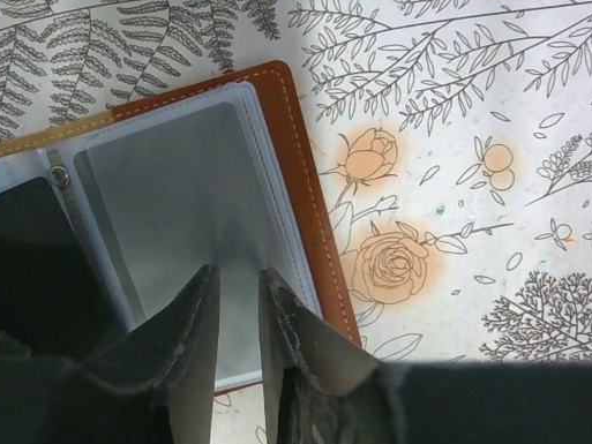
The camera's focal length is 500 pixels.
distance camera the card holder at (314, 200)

~16.9 centimeters

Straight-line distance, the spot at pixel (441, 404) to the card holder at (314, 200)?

~13.7 centimeters

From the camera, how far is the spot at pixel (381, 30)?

~16.6 centimeters

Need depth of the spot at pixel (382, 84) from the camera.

~16.9 centimeters

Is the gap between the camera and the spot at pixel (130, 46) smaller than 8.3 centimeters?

No

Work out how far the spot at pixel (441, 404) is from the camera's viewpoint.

~3.3 centimeters

